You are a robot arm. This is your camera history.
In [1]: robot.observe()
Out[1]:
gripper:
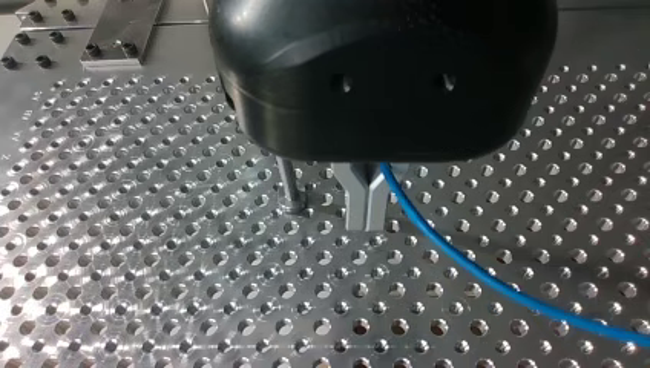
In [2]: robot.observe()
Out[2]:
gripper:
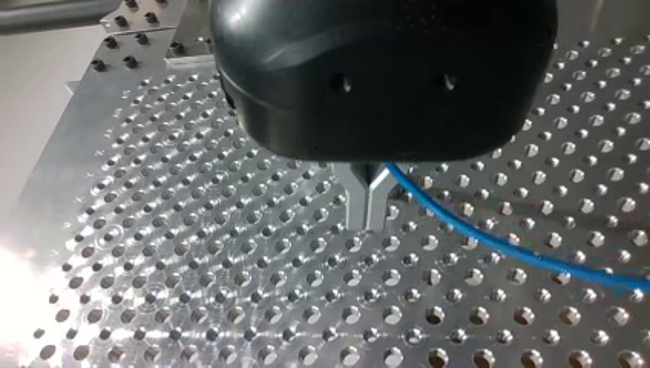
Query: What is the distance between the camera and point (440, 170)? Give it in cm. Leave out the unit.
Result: 27.5
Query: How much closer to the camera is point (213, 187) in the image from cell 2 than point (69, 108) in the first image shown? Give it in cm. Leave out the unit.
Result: 5.1
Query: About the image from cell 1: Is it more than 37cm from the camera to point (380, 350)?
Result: No.
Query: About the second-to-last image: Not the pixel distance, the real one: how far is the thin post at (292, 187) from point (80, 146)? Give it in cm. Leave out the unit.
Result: 16.4
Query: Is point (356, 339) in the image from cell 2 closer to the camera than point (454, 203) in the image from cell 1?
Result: Yes.
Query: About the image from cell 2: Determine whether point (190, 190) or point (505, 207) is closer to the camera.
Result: point (505, 207)
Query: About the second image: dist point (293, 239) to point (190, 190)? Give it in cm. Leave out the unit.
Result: 8.1
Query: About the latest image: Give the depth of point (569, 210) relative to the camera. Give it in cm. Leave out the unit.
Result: 24.5
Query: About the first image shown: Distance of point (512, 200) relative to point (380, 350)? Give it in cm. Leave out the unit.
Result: 12.1
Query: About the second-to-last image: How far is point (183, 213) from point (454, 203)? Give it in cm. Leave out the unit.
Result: 16.8
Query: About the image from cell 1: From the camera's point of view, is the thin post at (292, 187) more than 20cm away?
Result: Yes.
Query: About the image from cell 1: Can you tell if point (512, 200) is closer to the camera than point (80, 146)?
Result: Yes.
